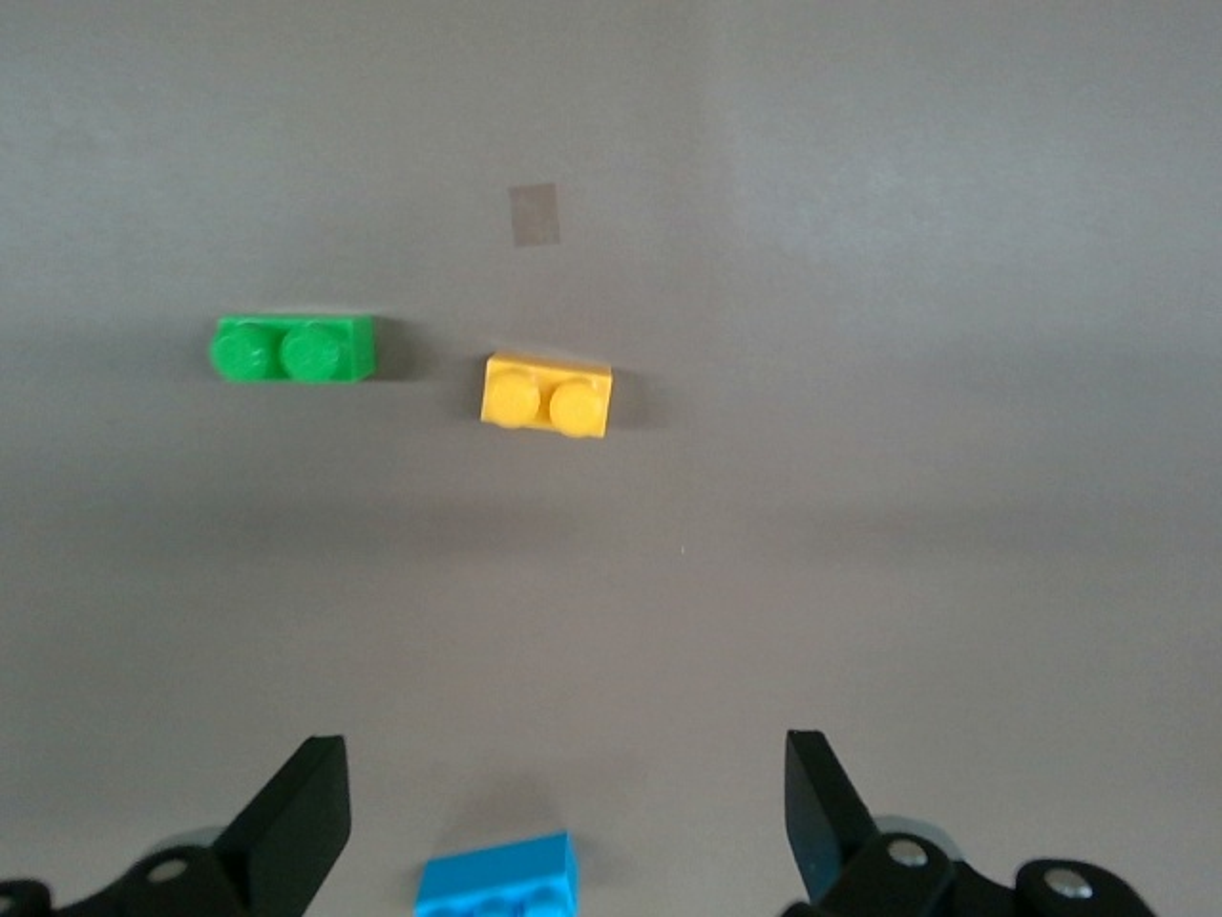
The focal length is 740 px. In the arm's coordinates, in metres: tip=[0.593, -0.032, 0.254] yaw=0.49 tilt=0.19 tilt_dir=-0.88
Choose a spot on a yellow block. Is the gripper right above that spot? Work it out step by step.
Yellow block: pixel (531, 392)
Spot straight below the gripper: (579, 454)
Error right in the picture ≈ -0.020 m
Error up in the picture ≈ 0.045 m
Picture right, in the arm's axes = (cos(yaw), sin(yaw)) = (cos(0.49), sin(0.49)) = (0.882, 0.471)
Picture up, in the arm's axes = (-sin(yaw), cos(yaw)) = (-0.471, 0.882)
Move = error right × picture right + error up × picture up = -0.020 × (0.882, 0.471) + 0.045 × (-0.471, 0.882) = (-0.039, 0.030) m
Goal = tip + move = (0.593, -0.032) + (-0.039, 0.030) = (0.554, -0.002) m
Distance to move = √((-0.039)² + 0.030²) = 0.049 m
Lined up (within 0.02 m)? 0.049 ≥ 0.02, so no
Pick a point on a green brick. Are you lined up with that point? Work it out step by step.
Green brick: pixel (256, 348)
Spot straight below the gripper: (579, 454)
Error right in the picture ≈ -0.144 m
Error up in the picture ≈ 0.069 m
Picture right, in the arm's axes = (cos(yaw), sin(yaw)) = (cos(0.49), sin(0.49)) = (0.882, 0.471)
Picture up, in the arm's axes = (-sin(yaw), cos(yaw)) = (-0.471, 0.882)
Move = error right × picture right + error up × picture up = -0.144 × (0.882, 0.471) + 0.069 × (-0.471, 0.882) = (-0.160, -0.007) m
Goal = tip + move = (0.593, -0.032) + (-0.160, -0.007) = (0.433, -0.039) m
Distance to move = √((-0.160)² + (-0.007)²) = 0.160 m
Lined up (within 0.02 m)? 0.160 ≥ 0.02, so no
